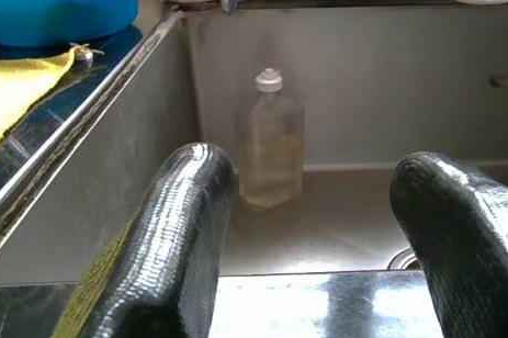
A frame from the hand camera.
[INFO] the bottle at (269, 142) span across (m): 0.077
